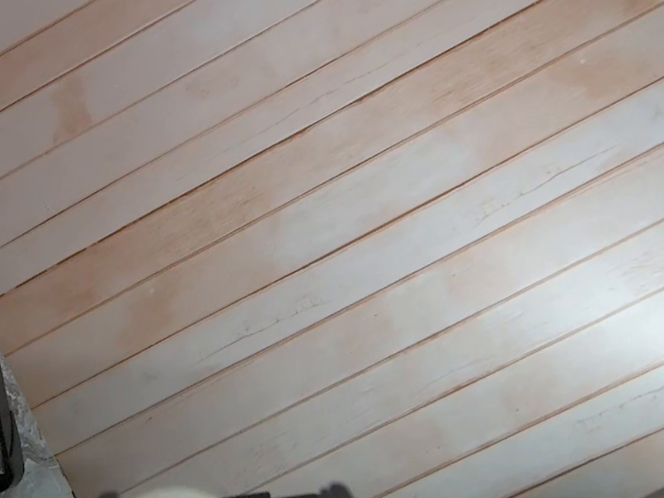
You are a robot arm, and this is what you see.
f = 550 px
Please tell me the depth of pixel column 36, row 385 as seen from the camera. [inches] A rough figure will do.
Roughly 26 in

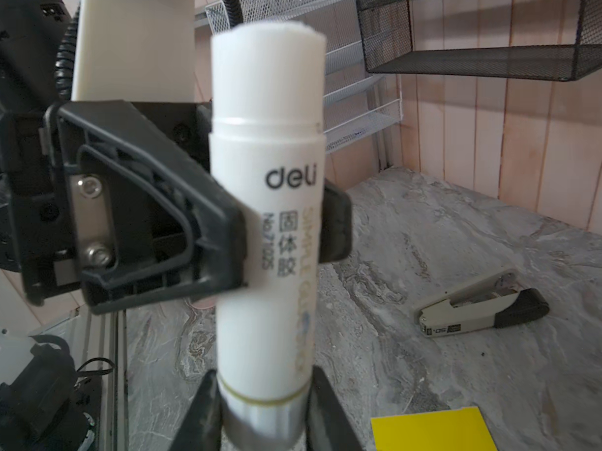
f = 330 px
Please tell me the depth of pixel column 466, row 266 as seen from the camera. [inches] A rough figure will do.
Roughly 21 in

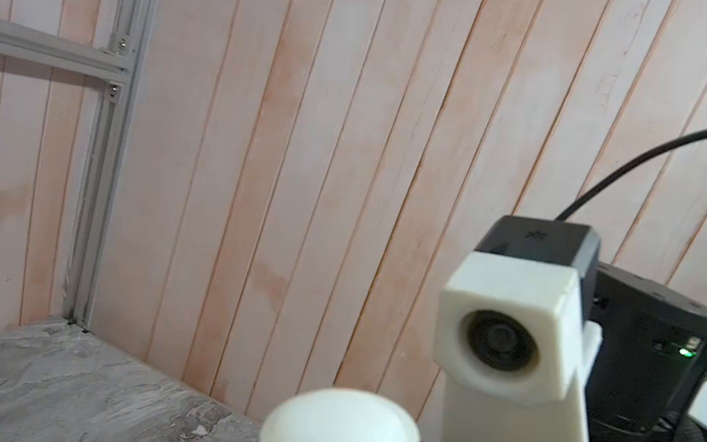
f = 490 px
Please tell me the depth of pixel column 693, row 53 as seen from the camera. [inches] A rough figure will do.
Roughly 24 in

